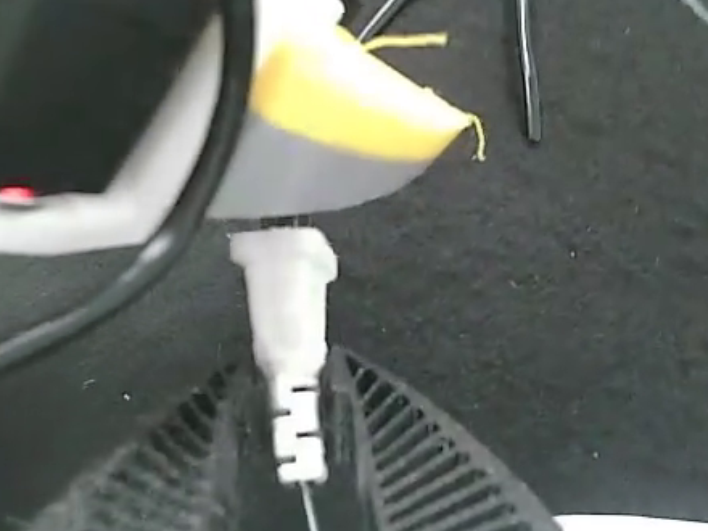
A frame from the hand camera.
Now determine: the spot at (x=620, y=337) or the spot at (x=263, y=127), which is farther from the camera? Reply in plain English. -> In this photo, of the spot at (x=620, y=337) and the spot at (x=263, y=127), the more distant one is the spot at (x=620, y=337).
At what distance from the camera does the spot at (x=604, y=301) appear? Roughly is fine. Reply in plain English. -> The camera sees the spot at (x=604, y=301) at a depth of 0.23 m.
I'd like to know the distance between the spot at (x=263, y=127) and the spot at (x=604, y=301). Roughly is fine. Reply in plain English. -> The distance of the spot at (x=263, y=127) from the spot at (x=604, y=301) is about 0.17 m.
